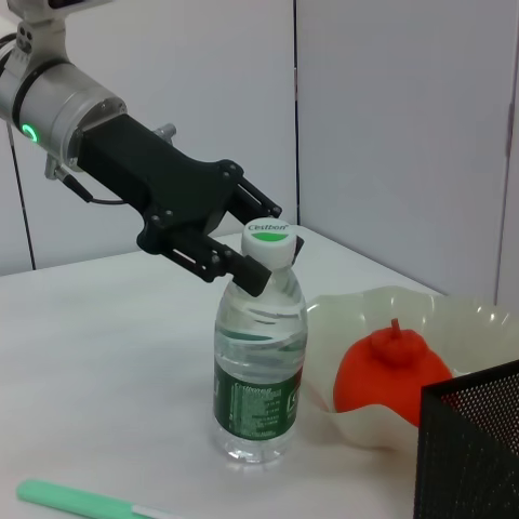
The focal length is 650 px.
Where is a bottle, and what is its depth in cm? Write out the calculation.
Position in the image: (262, 368)
Opposite edges: (259, 462), (262, 217)
Apparent size = √((262 − 259)² + (462 − 217)²) = 245 px
Actual size ≈ 16.8 cm
Depth = focal length × actual size ÷ apparent size = 650 × 16.8 ÷ 245 = 44.6 cm
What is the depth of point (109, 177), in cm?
38.8
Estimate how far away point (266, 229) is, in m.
0.406
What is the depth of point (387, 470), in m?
0.449
